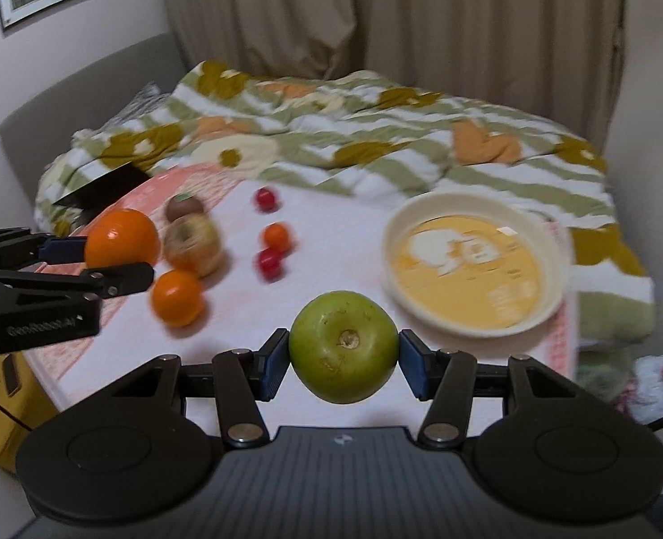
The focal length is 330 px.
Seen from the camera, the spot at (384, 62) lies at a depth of 1.254m.
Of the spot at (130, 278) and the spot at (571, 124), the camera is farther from the spot at (571, 124).
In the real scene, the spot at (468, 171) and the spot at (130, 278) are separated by 0.826m, point to point.
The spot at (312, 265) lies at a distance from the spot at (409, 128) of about 0.752m.
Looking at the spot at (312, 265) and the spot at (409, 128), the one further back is the spot at (409, 128).
